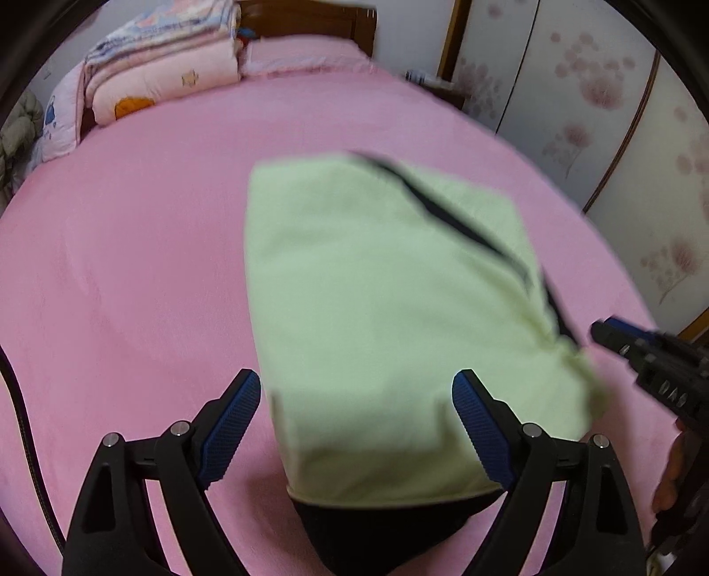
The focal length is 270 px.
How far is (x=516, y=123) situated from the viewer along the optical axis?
104.9cm

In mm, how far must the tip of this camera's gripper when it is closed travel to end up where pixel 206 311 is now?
113

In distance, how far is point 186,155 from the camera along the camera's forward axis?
0.999 ft

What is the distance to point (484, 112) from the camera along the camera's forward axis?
122.6cm

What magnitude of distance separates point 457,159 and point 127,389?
18.00 inches

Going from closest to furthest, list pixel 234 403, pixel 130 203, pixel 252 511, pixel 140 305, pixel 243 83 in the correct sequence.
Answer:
1. pixel 234 403
2. pixel 252 511
3. pixel 140 305
4. pixel 130 203
5. pixel 243 83

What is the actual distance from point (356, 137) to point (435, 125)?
222mm

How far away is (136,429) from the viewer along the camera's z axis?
0.115 m

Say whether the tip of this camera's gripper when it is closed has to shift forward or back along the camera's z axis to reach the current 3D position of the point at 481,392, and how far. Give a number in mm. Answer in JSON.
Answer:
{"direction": "back", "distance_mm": 42}

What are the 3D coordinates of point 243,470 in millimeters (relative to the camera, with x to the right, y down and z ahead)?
(-62, 96, 124)

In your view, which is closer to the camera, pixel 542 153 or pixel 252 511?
pixel 252 511

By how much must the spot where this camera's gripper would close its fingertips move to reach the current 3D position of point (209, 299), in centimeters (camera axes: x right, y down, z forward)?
(-10.2, -3.5, 4.5)

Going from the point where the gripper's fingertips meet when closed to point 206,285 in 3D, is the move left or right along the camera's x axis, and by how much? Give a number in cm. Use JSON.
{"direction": "left", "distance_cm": 10.9}

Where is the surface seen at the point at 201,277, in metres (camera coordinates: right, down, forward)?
(-0.116, -0.018, 0.185)

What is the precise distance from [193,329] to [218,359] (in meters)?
0.031

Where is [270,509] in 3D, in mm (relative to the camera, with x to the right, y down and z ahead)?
(-46, 115, 113)

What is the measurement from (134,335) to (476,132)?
2.191ft

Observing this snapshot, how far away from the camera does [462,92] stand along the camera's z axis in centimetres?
130.8

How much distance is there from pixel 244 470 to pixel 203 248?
17.1 centimetres

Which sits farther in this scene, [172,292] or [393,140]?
[393,140]

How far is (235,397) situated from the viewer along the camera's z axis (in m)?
0.083

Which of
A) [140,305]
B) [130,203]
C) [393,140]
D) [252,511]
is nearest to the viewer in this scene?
[252,511]

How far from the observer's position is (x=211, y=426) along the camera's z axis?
6.7 centimetres

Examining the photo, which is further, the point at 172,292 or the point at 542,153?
the point at 542,153

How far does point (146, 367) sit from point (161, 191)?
219mm

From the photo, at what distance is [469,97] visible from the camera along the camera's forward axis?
1.282 metres

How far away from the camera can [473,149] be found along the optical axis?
0.385 meters
